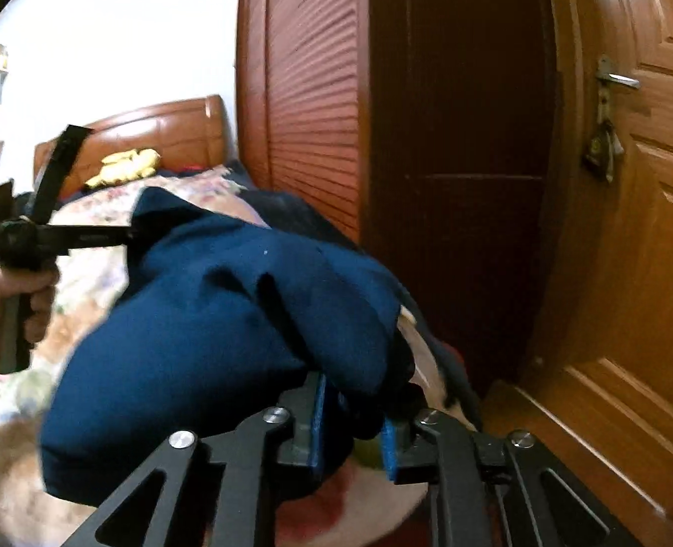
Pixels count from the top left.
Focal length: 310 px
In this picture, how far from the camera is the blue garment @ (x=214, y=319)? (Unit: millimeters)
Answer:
98 millimetres
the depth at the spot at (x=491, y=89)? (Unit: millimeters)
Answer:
451 millimetres
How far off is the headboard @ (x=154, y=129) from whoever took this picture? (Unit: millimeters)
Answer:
1558 millimetres
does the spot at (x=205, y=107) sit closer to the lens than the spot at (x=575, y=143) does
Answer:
no
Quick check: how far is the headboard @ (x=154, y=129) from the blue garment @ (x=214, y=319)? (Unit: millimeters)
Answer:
2020 millimetres
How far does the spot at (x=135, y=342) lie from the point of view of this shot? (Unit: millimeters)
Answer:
90 millimetres
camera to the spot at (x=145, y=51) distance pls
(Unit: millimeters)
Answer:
1372 millimetres
